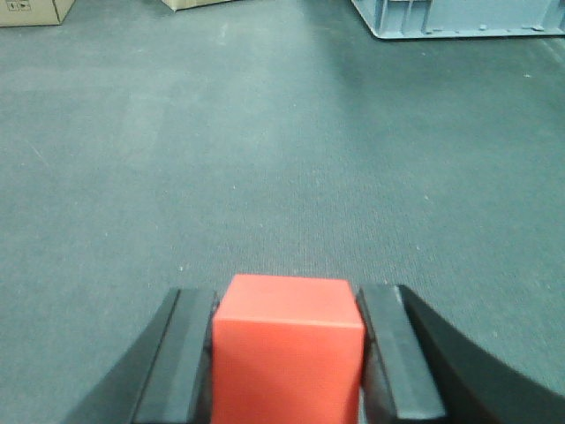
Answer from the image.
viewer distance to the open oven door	no open oven door in view
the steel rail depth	no steel rail in this image
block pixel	(290, 353)
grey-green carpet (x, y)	(265, 133)
